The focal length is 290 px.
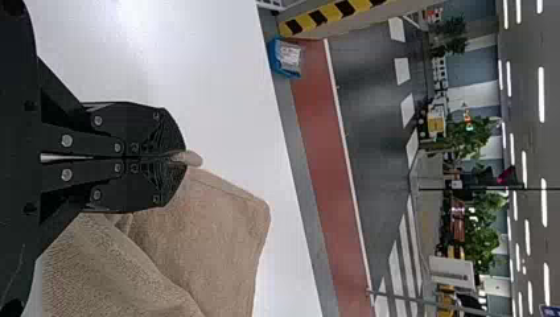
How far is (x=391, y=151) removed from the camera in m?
4.935

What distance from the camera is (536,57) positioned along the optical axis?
647.9 cm

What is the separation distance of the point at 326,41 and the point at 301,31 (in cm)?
97.1

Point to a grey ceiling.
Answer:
(528, 38)

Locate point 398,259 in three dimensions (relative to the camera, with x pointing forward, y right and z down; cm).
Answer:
(465.8, 193.2, 167.6)

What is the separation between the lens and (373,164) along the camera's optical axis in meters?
3.936

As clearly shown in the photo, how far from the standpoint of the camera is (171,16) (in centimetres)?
33.0

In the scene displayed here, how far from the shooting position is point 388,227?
14.365 ft

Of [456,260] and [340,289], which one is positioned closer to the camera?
[340,289]

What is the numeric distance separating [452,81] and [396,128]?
924.7cm

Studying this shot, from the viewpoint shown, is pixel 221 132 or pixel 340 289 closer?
pixel 221 132

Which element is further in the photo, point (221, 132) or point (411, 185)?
point (411, 185)

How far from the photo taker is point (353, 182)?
320.2 cm

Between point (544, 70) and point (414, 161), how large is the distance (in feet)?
10.567

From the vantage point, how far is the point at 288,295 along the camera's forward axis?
1.576 feet

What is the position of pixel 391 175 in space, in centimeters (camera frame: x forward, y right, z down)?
(478.5, 186.7, 29.8)

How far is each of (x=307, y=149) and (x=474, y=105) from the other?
13.073m

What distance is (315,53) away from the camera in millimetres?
2613
